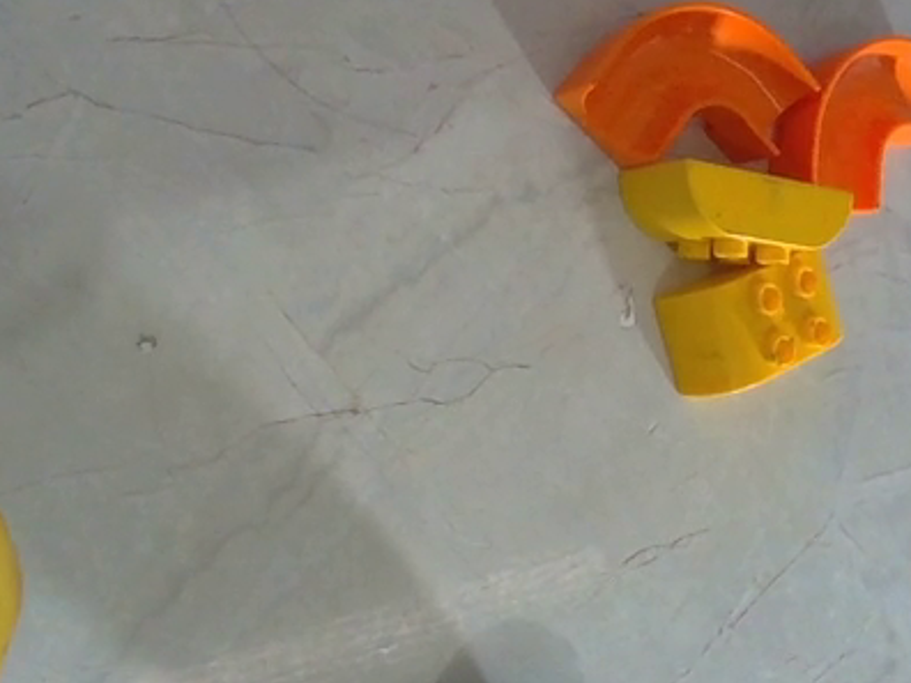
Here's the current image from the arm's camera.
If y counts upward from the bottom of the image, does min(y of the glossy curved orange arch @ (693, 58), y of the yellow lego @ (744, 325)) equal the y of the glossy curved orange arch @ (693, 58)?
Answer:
No
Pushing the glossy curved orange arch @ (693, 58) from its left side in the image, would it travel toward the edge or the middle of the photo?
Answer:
The edge
